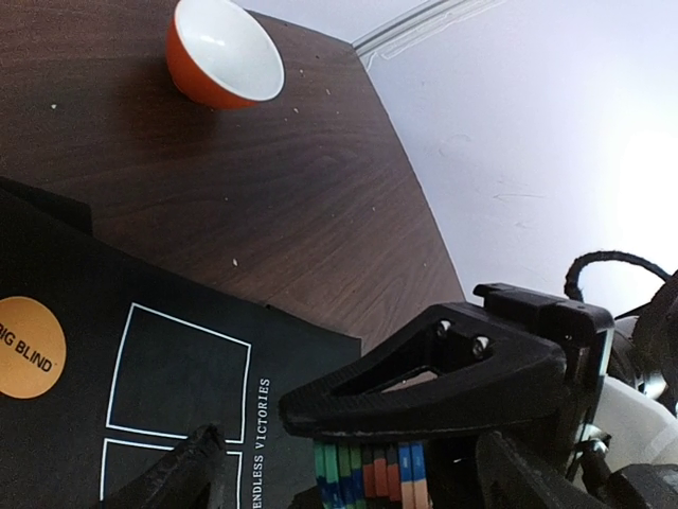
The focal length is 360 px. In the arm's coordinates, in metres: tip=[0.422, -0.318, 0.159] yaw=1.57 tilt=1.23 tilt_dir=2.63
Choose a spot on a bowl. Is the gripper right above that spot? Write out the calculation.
Bowl: pixel (222, 53)
Where the gripper would land: (352, 446)
Offset right in the picture: about -0.046 m
Offset up in the picture: about 0.303 m
Picture right, in the arm's axes = (cos(yaw), sin(yaw)) = (cos(1.57), sin(1.57)) = (0.001, 1.000)
Picture up, in the arm's axes = (-sin(yaw), cos(yaw)) = (-1.000, 0.001)
Move = offset right * picture right + offset up * picture up = -0.046 * (0.001, 1.000) + 0.303 * (-1.000, 0.001) = (-0.303, -0.046) m
Target = tip + move = (0.422, -0.318) + (-0.303, -0.046) = (0.119, -0.364) m
Distance to move = sqrt((-0.303)^2 + (-0.046)^2) = 0.306 m
Lined up (within 0.02 m)? 0.306 >= 0.02, so no
